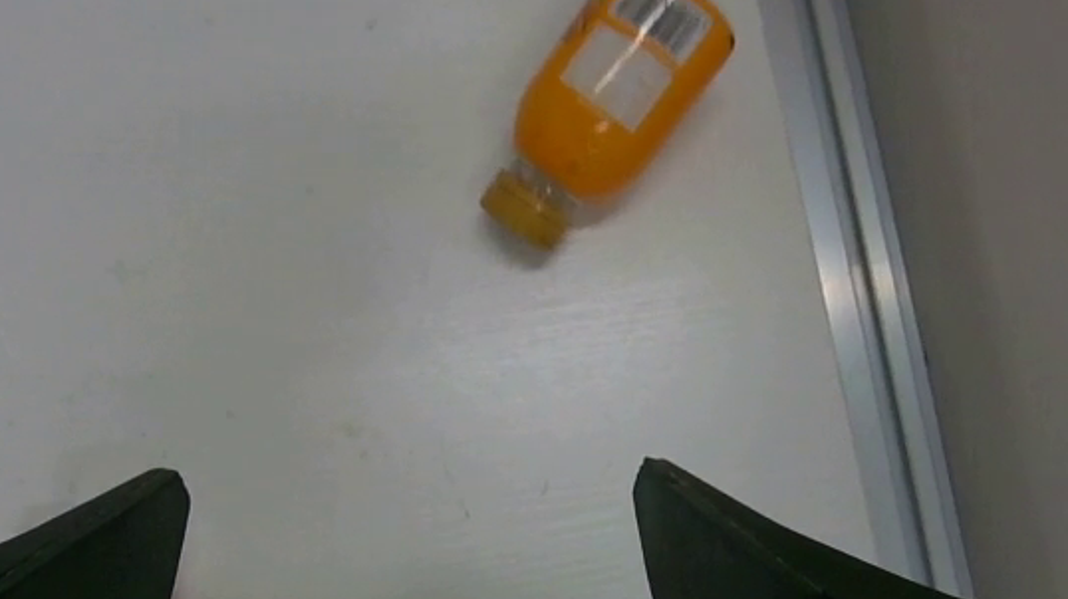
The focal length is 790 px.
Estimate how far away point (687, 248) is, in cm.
37.2
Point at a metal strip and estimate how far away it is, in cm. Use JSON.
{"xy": [818, 76], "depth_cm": 38.3}
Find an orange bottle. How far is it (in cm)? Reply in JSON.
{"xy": [646, 42], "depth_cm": 31.3}
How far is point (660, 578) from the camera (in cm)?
13.2
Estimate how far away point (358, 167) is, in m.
0.39
